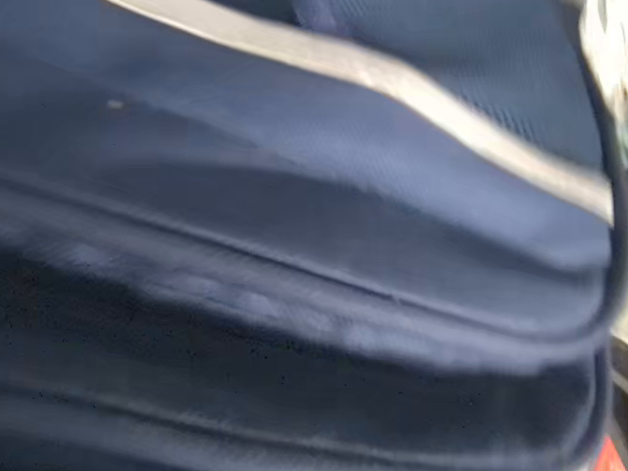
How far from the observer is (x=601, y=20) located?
0.472 m

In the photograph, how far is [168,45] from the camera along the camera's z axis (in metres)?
0.099

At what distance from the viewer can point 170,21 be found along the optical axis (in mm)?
101

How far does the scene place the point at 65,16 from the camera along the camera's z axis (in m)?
0.092
